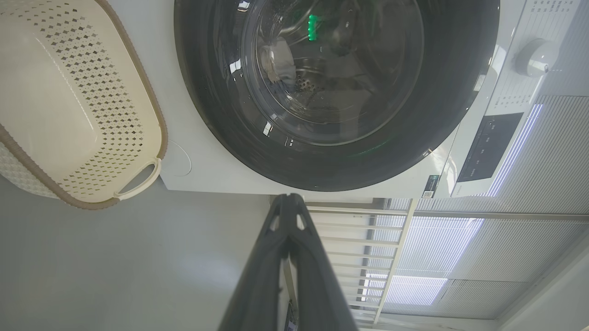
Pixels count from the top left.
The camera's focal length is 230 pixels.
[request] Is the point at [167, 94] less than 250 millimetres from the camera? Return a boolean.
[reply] false
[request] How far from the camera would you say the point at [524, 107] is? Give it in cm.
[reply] Approximately 32.6 centimetres.
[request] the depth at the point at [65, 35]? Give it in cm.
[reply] The camera is 31.8 centimetres from the point at [65, 35].
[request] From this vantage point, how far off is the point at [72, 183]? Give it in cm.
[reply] It's about 36.2 centimetres away.
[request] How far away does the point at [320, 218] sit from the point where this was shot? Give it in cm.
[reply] Approximately 154.2 centimetres.
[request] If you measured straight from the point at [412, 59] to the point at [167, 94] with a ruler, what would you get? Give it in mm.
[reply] roughly 429 millimetres
